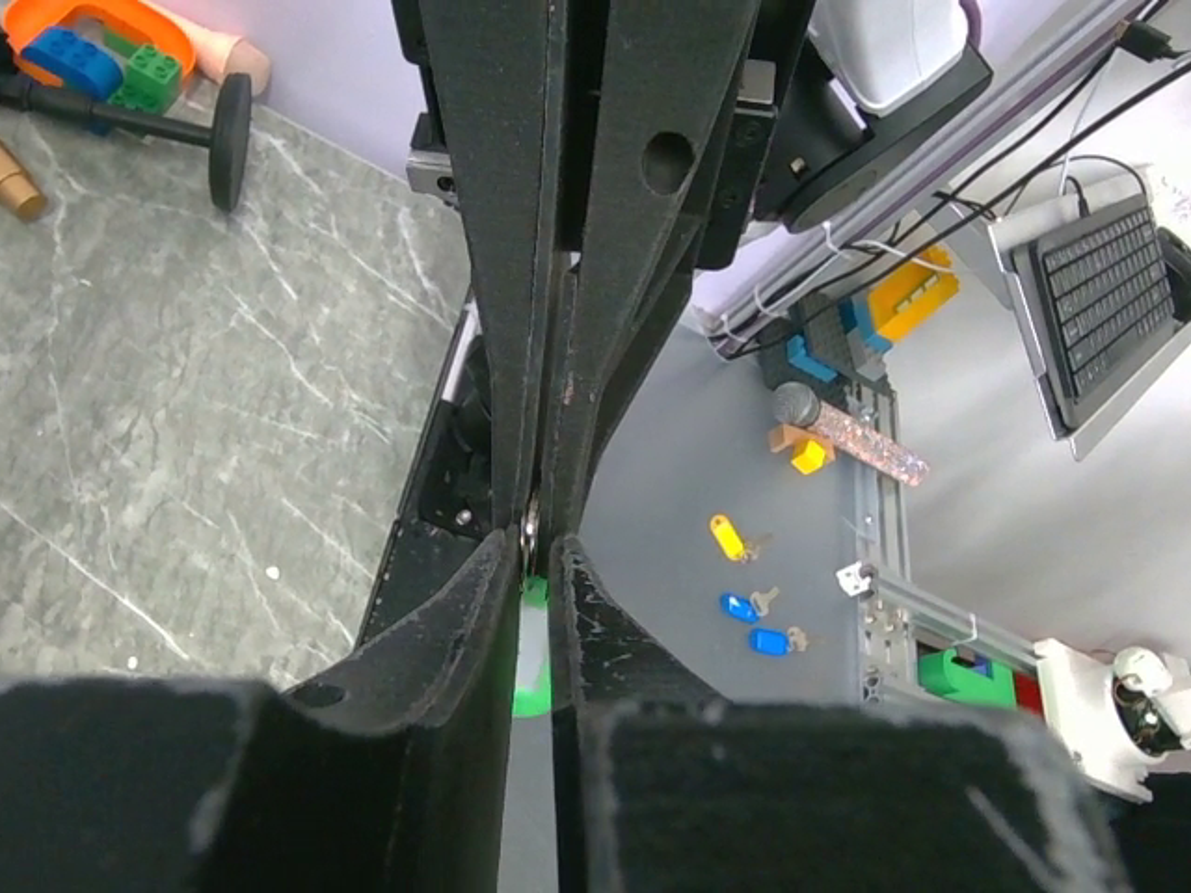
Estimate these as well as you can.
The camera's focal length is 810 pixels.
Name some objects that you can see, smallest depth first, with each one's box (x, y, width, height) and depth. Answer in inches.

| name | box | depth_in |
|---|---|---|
| blue toy block | [20, 26, 105, 76] | 24.3 |
| green toy block | [125, 45, 57, 63] | 25.6 |
| black keyboard | [1018, 195, 156, 233] | 25.8 |
| wooden handle mallet | [141, 0, 131, 97] | 28.3 |
| blue toy block | [750, 629, 41, 28] | 30.4 |
| yellow key tag | [709, 515, 41, 47] | 31.7 |
| green toy block | [919, 649, 97, 60] | 35.0 |
| orange block | [769, 424, 67, 30] | 35.4 |

